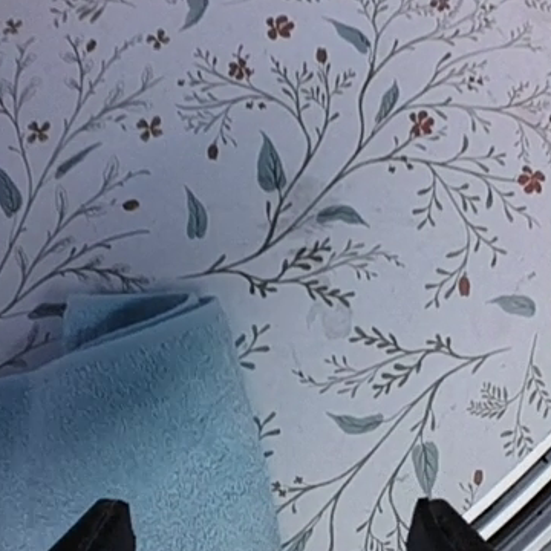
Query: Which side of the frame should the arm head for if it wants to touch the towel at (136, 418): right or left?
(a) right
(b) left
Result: (b) left
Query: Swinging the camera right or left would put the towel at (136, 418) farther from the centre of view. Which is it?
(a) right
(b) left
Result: (a) right
